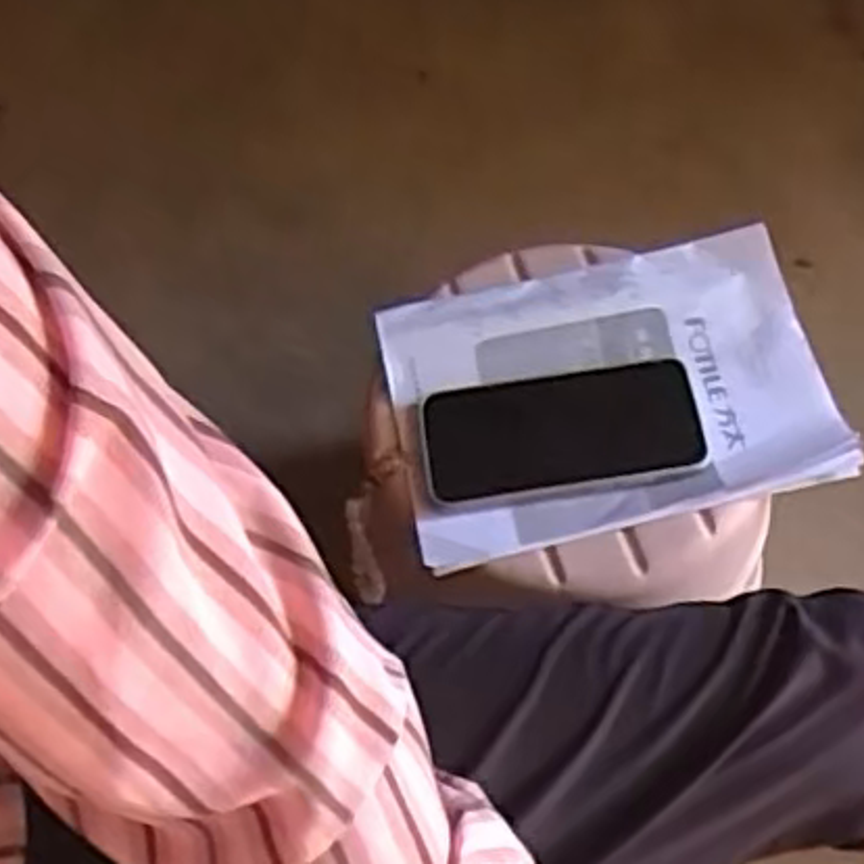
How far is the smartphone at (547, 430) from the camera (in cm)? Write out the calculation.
Edges: (422, 452), (698, 412)
Real span across the line of sight ≈ 16.6 cm
Span in the image = sqrt((698 - 422)^2 + (452 - 412)^2) = 279 px
Focal length ≈ 1180 px
Distance from the camera = focal length * real span / span in the image = 1180 * 16.6 / 279 = 70.2 cm
